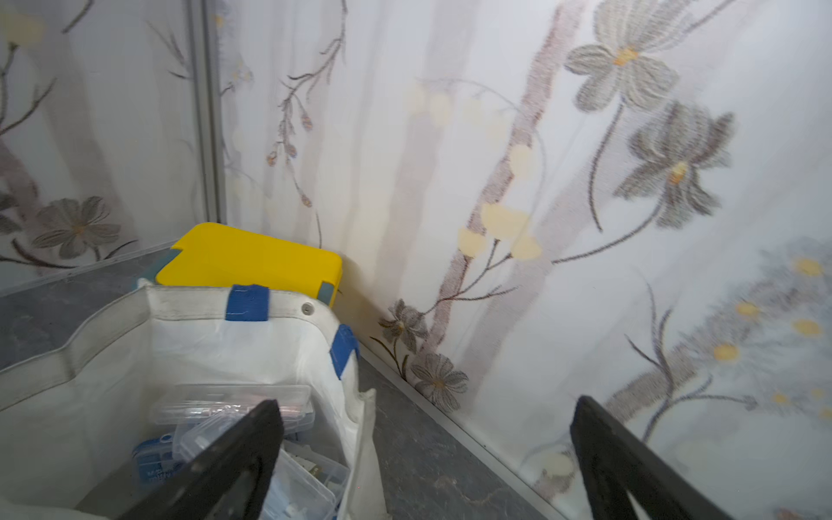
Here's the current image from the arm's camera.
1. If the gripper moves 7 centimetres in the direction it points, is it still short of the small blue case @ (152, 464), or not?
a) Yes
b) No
a)
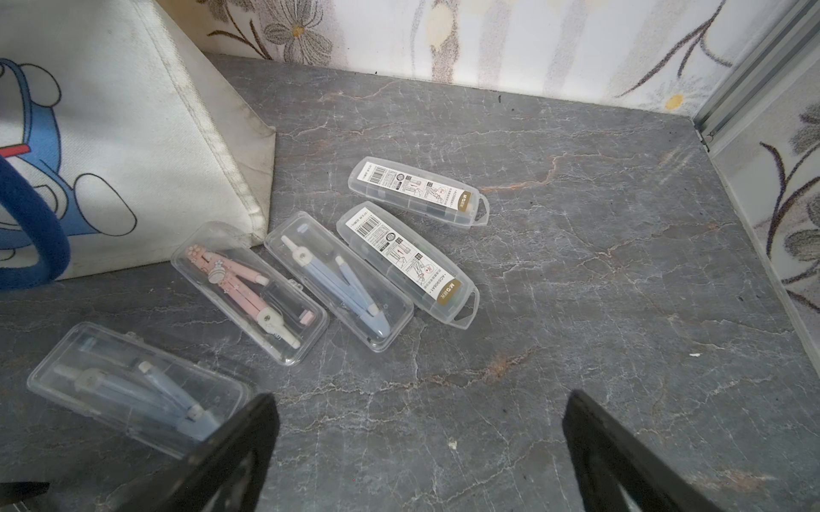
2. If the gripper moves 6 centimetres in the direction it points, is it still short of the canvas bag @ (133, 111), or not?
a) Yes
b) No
a)
